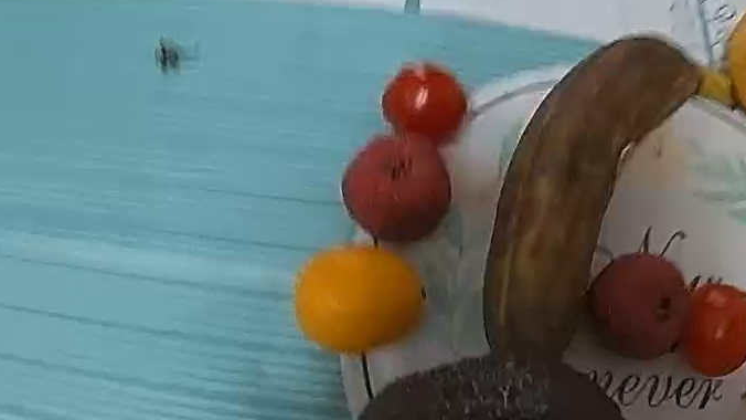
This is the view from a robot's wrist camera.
[request] To pass between the tomato @ (425,103) and the dark red fruit @ (638,302) without going around either, which side of the dark red fruit @ (638,302) should the fingers skim past, right or left?
[reply] left
[request] If the yellow-orange citrus is towed to the right on screen, is it being pulled toward the very brown banana?
[reply] yes
[request] Scanning the image from left to right, is the dark red fruit @ (638,302) passed before the yellow-orange citrus?
[reply] no
[request] If this photo were placed immediately to the left of another photo, would the very brown banana be closer to the join than to this photo's outer edge?
[reply] yes
